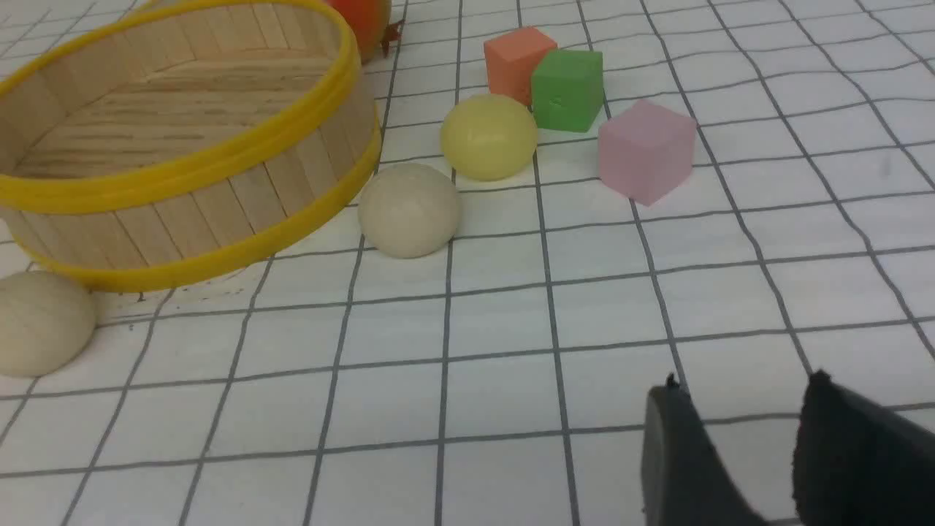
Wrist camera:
By my estimate, the cream bun near x=410, y=211 is 32 cm from the camera.
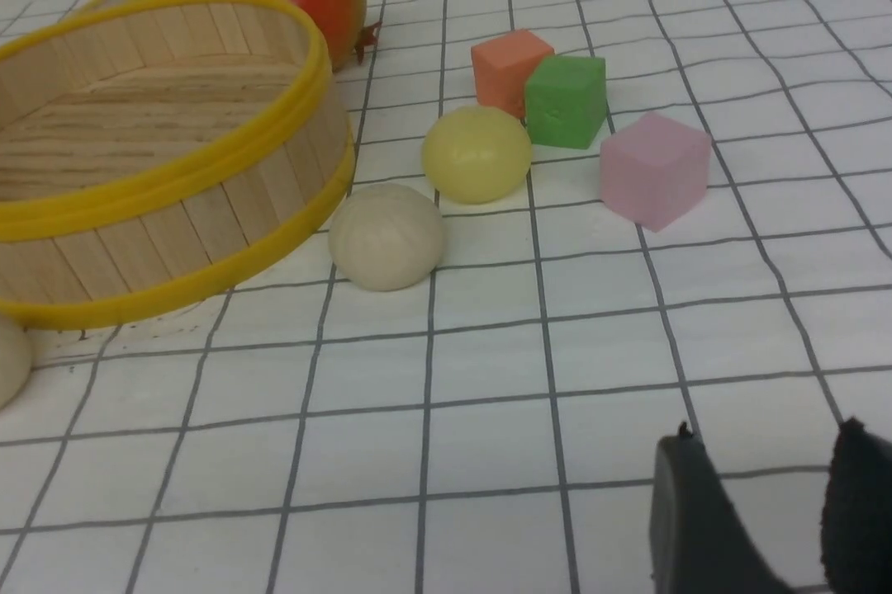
By my estimate, the cream bun near x=386, y=237 is 32 cm from the camera.
